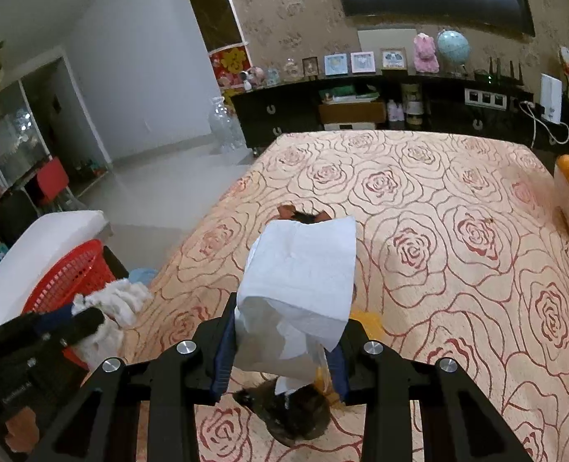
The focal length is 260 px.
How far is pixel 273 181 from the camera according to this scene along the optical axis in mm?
447

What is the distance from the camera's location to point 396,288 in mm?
227

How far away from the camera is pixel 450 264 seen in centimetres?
22.8

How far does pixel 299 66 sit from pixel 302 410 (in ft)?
4.891

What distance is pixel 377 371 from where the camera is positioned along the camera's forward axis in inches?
2.58

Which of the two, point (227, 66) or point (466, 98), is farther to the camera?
point (227, 66)

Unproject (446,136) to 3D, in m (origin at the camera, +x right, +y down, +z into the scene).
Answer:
(0.360, -0.213, 0.458)

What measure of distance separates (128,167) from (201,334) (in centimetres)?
331.8

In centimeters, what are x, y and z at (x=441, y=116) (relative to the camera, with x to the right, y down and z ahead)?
(73.6, -54.5, 94.7)

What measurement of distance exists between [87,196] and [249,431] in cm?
339.8

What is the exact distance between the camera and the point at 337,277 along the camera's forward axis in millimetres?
92

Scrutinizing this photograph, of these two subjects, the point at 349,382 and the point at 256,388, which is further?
the point at 256,388

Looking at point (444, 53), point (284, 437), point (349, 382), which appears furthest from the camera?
point (444, 53)

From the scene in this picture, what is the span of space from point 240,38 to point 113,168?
2.790 m

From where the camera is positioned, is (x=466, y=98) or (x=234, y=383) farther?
(x=466, y=98)

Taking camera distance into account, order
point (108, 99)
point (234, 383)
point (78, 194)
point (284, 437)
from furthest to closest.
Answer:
1. point (78, 194)
2. point (108, 99)
3. point (234, 383)
4. point (284, 437)

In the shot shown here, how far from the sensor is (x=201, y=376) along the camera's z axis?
0.215 feet

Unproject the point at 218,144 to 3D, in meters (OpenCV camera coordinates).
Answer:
(-0.516, -0.689, 1.898)

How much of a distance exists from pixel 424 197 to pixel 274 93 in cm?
120.9

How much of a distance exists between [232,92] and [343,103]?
39.11 inches

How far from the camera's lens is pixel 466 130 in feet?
3.001

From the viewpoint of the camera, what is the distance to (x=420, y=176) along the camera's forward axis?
361 mm

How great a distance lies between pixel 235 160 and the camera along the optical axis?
5.526ft
